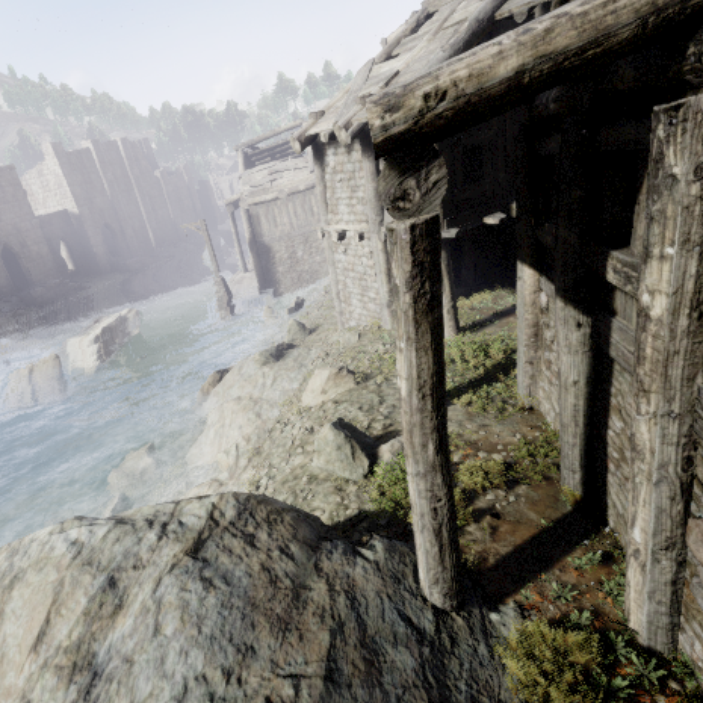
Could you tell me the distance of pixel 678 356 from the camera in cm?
374

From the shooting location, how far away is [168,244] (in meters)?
57.3

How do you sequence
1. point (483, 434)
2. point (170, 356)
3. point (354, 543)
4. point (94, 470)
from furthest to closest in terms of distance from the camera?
point (170, 356)
point (94, 470)
point (483, 434)
point (354, 543)

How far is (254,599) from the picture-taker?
4.49 metres

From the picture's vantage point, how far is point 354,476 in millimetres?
7995

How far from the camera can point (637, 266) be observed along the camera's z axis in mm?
4396

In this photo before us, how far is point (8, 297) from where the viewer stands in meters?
38.3

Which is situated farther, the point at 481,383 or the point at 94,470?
the point at 94,470

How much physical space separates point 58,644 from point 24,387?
21.6 m

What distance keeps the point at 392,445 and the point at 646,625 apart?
4.15m

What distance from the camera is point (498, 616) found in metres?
5.19

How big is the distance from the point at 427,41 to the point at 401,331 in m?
12.0

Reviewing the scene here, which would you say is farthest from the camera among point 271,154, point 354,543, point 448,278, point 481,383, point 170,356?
point 271,154

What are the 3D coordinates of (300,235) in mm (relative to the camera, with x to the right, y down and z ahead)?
(-3287, -7275, 29906)

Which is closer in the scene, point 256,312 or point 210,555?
point 210,555

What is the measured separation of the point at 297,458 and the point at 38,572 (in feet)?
17.9

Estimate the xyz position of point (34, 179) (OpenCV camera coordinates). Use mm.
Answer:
(-31165, -16898, 45514)

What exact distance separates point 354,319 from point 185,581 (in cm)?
1234

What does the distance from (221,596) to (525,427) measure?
601cm

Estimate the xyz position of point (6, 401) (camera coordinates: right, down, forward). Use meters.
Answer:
(-16.35, 2.34, 22.04)

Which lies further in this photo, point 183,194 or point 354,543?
point 183,194

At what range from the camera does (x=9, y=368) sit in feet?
89.9

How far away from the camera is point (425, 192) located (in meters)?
3.80
